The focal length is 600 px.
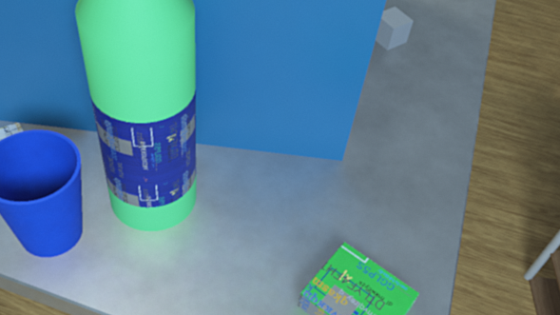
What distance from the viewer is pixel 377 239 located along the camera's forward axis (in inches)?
24.23

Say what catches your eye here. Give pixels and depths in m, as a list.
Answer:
- cube (394, 29): 0.797 m
- bottle (141, 76): 0.442 m
- box (357, 301): 0.537 m

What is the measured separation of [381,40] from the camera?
82.5cm

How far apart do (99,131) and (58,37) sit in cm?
12.7

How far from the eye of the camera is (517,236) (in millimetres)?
1749

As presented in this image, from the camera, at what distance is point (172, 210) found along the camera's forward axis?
0.58 metres

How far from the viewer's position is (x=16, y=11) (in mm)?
555

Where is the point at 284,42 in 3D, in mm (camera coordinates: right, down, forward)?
(4, -108, 561)

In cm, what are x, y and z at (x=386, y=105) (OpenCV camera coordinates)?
(13.3, -6.5, 75.0)

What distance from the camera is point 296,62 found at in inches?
22.78

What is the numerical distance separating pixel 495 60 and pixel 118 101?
2085 mm

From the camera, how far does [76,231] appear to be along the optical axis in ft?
1.84

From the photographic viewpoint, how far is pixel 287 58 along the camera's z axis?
1.889ft
